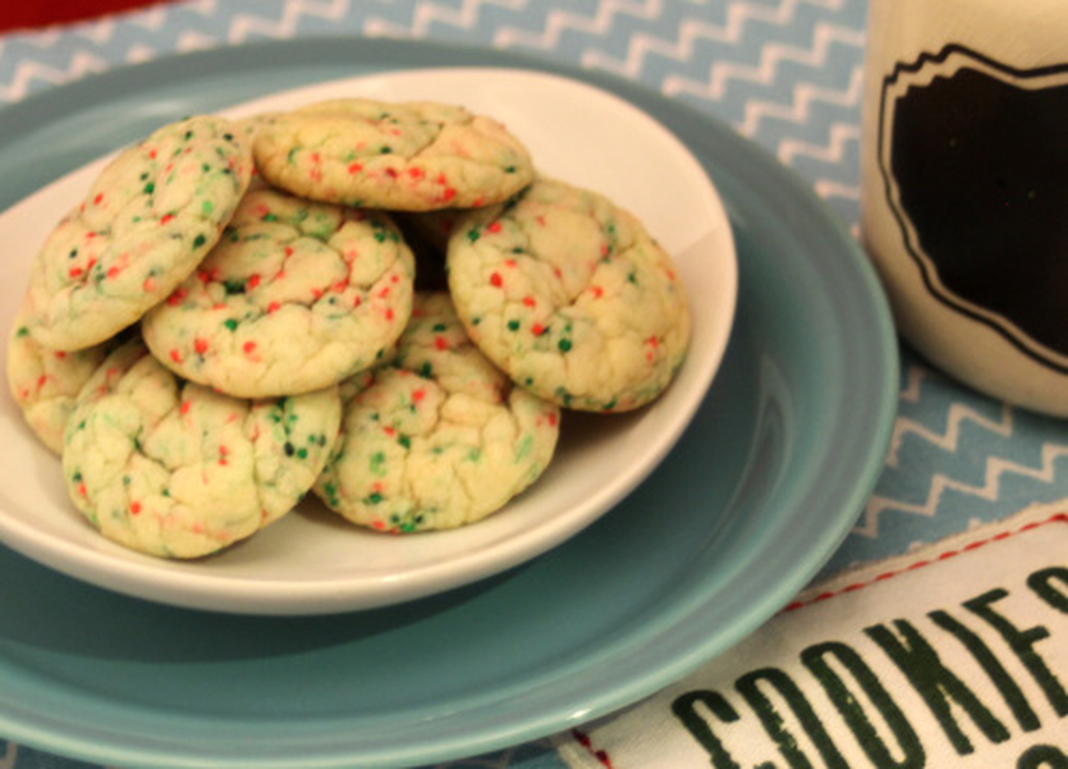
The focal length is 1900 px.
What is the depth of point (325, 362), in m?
0.385
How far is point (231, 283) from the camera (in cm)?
40.2
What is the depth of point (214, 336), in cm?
38.9
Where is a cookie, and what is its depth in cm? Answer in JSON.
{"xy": [391, 154], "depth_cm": 40.1}
